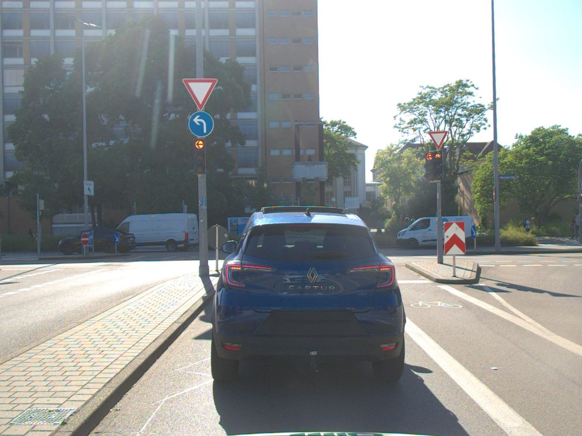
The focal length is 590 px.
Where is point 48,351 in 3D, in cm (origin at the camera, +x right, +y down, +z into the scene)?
(-254, 133, 622)

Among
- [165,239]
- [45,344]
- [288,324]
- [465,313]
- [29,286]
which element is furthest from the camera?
[165,239]

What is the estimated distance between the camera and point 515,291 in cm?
1191

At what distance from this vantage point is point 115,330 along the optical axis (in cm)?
733

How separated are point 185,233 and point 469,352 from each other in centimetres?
3462

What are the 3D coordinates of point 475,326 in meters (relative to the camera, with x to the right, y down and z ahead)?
(2.62, 1.47, 8.27)

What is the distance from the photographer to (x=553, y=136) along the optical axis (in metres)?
42.6

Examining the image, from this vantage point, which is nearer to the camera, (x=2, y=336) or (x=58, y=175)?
(x=2, y=336)

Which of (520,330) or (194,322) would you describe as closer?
(520,330)

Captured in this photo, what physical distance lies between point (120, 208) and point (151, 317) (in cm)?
4750

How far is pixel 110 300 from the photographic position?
36.3 feet

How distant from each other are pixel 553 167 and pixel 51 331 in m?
40.7

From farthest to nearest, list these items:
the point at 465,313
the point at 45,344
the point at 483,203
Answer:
the point at 483,203
the point at 465,313
the point at 45,344

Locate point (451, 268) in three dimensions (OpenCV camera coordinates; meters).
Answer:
(4.30, 1.28, 15.61)

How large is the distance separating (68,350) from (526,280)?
1095 centimetres

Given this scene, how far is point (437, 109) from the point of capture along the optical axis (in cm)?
6728

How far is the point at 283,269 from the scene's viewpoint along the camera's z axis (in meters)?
4.98

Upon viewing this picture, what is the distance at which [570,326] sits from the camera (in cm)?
828

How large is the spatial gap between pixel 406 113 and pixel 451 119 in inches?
258

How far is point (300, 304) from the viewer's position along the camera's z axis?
16.1 ft

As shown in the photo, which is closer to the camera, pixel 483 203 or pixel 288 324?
pixel 288 324

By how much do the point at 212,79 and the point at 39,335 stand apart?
8.11 meters

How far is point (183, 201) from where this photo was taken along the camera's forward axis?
174 feet
